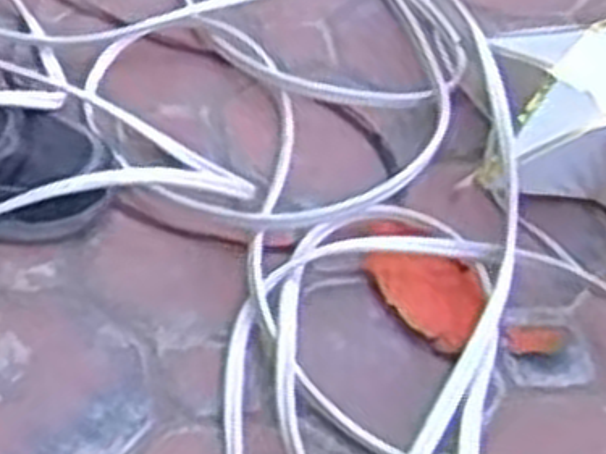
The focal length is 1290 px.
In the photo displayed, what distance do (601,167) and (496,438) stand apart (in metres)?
0.254

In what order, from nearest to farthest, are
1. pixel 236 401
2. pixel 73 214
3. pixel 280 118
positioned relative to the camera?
pixel 236 401
pixel 73 214
pixel 280 118

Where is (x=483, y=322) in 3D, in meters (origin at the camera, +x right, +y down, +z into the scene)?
(0.120, 0.063, 0.878)

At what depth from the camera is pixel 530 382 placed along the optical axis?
877 mm

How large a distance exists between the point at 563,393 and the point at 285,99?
32.7 cm

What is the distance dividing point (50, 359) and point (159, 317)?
80mm

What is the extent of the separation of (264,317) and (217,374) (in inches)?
1.92

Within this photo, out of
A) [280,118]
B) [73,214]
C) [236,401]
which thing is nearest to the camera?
[236,401]

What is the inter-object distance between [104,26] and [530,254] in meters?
0.406

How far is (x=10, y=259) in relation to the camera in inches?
35.08

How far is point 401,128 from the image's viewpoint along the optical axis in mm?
1030

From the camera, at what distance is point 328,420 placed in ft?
2.688

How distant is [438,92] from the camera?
1053 millimetres

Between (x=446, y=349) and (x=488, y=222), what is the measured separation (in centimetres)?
12.1

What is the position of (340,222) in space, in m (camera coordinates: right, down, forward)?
(0.027, -0.004, 0.941)

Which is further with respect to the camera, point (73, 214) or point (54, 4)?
point (54, 4)

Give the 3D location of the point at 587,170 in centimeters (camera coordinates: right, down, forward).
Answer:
(21.6, -4.3, 100.1)

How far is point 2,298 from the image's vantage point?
34.25 inches

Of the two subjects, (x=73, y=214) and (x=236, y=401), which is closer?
(x=236, y=401)

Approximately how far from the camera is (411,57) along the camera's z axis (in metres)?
1.114

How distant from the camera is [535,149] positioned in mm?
1024

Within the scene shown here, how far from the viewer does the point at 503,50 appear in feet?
3.344
